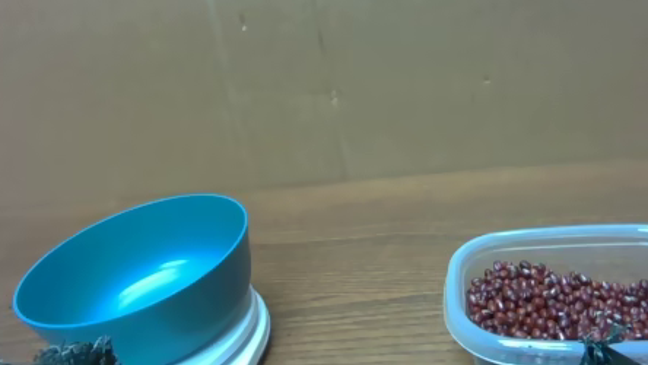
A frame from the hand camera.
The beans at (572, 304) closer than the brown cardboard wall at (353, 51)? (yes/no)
yes
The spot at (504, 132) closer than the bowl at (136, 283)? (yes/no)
no
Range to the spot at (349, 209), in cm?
Estimated at 57.4 cm.
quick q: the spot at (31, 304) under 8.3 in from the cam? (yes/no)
no
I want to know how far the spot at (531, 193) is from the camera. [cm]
52.3 cm.
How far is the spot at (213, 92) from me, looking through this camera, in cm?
Roughly 66.0 cm.
